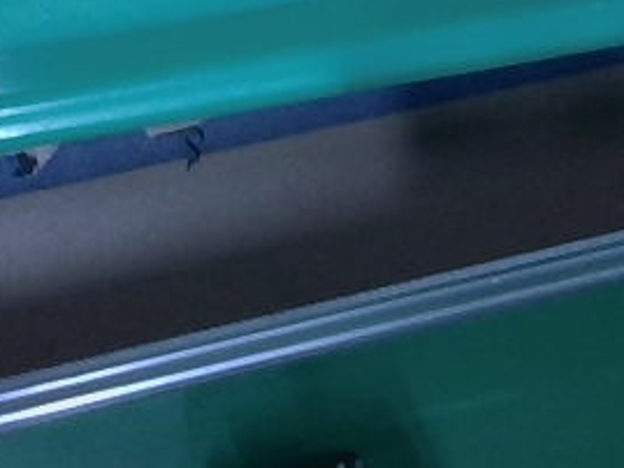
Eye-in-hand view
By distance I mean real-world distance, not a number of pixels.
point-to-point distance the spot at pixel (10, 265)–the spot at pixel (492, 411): 11.2 cm
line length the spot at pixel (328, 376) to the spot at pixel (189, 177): 5.8 cm
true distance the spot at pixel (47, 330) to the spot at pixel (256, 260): 5.0 cm
